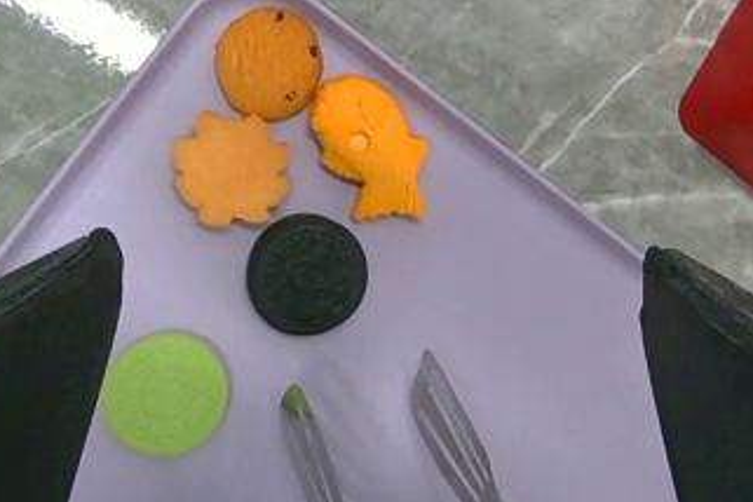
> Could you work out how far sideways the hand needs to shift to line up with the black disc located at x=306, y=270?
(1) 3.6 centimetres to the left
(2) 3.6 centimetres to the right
1
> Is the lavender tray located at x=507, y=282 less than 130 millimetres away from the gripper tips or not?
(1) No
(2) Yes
1
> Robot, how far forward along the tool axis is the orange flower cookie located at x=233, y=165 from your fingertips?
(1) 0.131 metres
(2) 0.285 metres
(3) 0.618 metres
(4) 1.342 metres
1
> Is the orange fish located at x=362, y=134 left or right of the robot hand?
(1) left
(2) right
1
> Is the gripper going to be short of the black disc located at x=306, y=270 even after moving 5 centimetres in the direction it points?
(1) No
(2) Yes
2
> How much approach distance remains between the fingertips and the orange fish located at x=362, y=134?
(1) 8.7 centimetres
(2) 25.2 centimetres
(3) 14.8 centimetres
3
